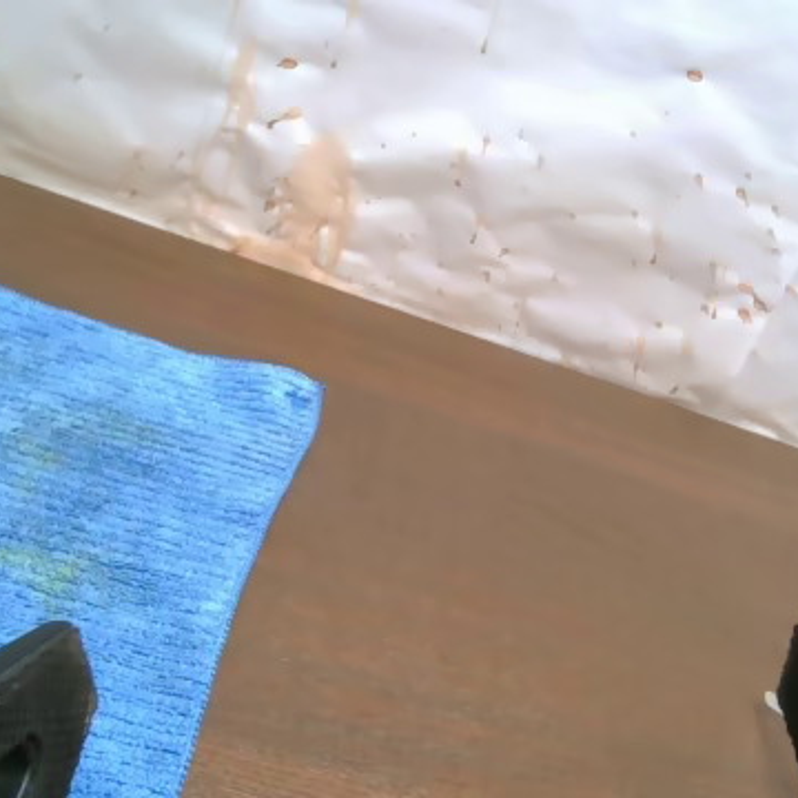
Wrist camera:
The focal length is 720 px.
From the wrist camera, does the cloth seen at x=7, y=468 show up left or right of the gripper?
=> To reach the cloth seen at x=7, y=468, the hand has to go left.
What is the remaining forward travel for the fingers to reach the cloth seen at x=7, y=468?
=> The remaining forward travel before the fingers are even with the cloth seen at x=7, y=468 is 19.1 cm.
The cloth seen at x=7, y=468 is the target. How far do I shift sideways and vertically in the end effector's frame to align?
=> In the gripper's own frame, pointing the fingers straight at the cloth seen at x=7, y=468 calls for a shift of 19.8 cm to the left and 9.7 cm down.
